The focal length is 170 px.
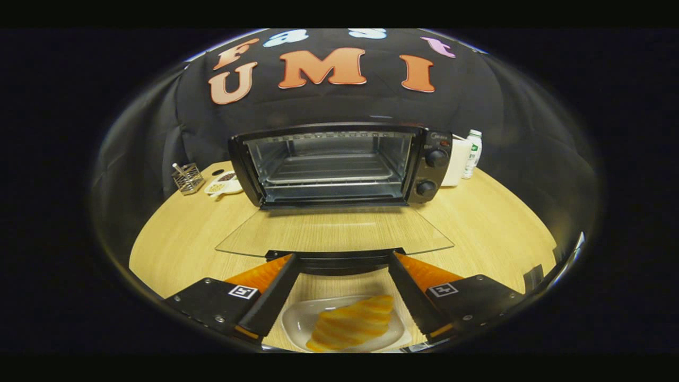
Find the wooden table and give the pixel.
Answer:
[174,239]

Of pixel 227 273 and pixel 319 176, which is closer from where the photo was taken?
pixel 227 273

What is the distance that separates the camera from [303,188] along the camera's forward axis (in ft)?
1.09

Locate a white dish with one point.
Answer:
(296, 321)

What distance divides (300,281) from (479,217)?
40.4 centimetres

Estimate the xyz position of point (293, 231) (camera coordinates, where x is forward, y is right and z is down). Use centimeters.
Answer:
(30.4, -9.1, 6.9)

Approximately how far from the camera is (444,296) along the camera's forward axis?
66mm

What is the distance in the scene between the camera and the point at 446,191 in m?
0.41

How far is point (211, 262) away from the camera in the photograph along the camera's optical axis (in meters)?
0.22

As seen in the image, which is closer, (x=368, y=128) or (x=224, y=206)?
(x=368, y=128)

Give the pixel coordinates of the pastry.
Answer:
(353, 323)

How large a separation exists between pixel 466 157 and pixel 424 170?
0.749 feet

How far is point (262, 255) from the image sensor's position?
25.1cm

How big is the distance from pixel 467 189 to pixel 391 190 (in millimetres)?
312

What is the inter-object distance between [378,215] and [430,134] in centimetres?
19.7

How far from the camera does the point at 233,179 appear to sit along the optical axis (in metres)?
0.51

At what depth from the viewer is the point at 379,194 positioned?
325 millimetres

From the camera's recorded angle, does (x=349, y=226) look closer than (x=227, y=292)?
No

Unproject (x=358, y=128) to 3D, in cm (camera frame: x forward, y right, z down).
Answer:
(22.9, 2.1, -11.4)

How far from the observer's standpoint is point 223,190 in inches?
17.11
